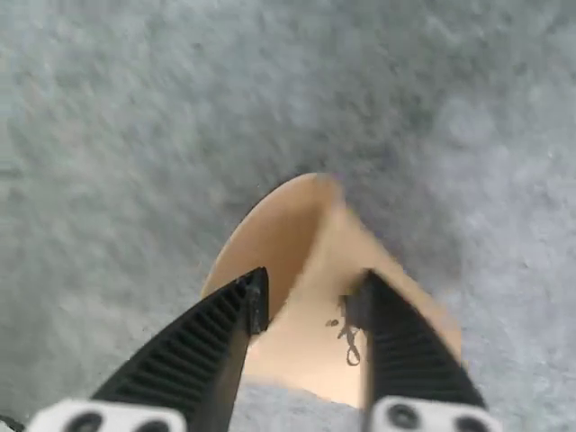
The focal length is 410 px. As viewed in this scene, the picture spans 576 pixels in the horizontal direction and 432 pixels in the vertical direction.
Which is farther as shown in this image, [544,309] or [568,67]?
[544,309]

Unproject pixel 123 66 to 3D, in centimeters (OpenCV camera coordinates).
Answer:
(-6.0, -5.5, 15.4)

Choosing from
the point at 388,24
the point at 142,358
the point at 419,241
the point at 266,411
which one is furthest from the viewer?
the point at 266,411

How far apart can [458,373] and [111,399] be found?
7.0 centimetres

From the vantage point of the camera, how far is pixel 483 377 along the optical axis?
21.6 centimetres

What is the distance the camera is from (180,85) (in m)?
0.16

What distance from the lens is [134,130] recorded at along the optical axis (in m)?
0.16

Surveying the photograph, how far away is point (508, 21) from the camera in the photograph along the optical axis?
144 mm

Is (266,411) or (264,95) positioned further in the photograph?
(266,411)

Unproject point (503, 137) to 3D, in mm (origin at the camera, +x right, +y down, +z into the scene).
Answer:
(86, -30, 162)

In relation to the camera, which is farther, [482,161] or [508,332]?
[508,332]

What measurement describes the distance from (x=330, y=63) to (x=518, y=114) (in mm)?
76

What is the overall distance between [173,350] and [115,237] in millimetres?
107

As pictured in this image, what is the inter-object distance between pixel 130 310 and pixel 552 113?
0.20 m

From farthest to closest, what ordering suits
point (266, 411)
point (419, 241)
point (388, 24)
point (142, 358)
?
1. point (266, 411)
2. point (419, 241)
3. point (388, 24)
4. point (142, 358)

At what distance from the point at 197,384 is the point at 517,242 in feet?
0.51

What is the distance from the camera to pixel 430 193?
0.17 m

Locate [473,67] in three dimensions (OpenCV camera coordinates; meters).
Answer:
(0.070, -0.053, 0.151)

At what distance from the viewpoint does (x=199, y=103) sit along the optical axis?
159 mm

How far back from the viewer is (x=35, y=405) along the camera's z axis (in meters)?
0.23

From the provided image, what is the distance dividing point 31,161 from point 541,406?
0.28 meters

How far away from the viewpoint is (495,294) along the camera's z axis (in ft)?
0.64

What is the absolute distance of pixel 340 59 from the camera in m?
0.15
